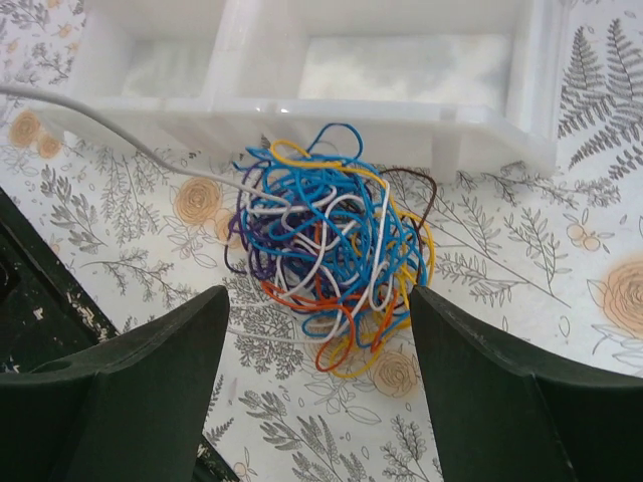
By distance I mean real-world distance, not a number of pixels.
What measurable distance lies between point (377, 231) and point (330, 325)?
73 millimetres

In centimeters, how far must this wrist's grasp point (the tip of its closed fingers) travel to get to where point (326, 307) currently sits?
8.0

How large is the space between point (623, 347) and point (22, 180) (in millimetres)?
473

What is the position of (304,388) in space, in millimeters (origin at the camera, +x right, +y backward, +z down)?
(-11, -247, 89)

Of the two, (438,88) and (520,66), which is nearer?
(520,66)

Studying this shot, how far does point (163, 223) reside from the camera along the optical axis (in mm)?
303

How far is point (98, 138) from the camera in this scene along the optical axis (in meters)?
0.29

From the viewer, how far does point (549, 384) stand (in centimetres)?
6.0

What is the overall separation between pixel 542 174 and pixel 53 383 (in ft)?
0.75

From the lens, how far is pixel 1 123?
38.3cm

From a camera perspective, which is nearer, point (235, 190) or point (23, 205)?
point (235, 190)

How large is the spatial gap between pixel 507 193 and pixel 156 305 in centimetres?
25.2

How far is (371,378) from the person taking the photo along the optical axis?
0.779ft

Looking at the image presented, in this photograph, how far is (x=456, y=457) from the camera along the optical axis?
0.10 metres

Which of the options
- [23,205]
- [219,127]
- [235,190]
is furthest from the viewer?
[23,205]

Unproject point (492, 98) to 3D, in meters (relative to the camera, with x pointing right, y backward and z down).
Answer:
(0.111, -0.254, -0.095)

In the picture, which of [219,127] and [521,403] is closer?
[521,403]

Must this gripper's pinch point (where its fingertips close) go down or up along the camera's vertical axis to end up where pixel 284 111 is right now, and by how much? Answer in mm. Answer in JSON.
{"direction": "up", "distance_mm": 88}

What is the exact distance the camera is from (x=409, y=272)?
234 mm

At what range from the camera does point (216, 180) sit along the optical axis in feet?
0.97

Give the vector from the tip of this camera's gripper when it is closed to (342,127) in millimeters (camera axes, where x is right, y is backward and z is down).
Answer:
(12, -55, -80)

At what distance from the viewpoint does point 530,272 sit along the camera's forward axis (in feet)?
0.74

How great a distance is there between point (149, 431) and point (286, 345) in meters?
0.17

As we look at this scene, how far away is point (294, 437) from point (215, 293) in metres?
0.15

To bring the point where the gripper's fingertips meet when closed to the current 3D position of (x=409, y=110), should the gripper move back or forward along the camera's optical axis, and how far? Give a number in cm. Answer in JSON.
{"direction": "forward", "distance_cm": 3.5}

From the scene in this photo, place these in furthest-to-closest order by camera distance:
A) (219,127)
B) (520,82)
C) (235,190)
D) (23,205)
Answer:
(23,205)
(235,190)
(219,127)
(520,82)

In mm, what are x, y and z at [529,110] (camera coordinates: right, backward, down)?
(108, -203, -70)
